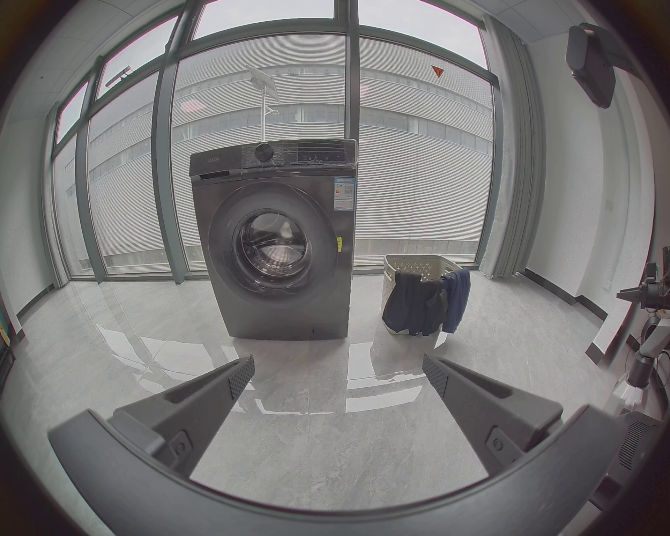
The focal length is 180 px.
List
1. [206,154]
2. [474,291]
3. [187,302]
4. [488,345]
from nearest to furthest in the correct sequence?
[206,154] < [488,345] < [187,302] < [474,291]

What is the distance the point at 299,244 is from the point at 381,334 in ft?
1.974

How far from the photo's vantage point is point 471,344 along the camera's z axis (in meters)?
0.753

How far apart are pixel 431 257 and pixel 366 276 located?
2.021 ft

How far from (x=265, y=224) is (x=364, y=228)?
0.976 m

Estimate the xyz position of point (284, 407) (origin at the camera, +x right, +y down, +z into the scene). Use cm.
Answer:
(-17.2, 48.7, 52.7)

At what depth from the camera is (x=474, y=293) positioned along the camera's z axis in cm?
120.4

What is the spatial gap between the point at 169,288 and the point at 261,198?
4.577 feet

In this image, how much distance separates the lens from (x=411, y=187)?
1.333m

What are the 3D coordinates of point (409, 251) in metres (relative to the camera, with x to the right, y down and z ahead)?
(0.681, -0.149, 1.562)

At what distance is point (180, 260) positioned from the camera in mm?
1286

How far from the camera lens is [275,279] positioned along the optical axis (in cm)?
70.1

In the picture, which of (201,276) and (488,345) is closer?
(488,345)

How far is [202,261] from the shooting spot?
4.554 ft

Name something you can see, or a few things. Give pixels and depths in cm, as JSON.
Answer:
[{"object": "machine", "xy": [278, 244], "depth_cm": 64.2}, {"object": "basket", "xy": [419, 265], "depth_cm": 96.5}]

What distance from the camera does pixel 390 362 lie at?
713mm

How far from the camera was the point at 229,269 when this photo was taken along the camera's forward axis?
0.637 m

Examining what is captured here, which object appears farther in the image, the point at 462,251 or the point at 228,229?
the point at 462,251
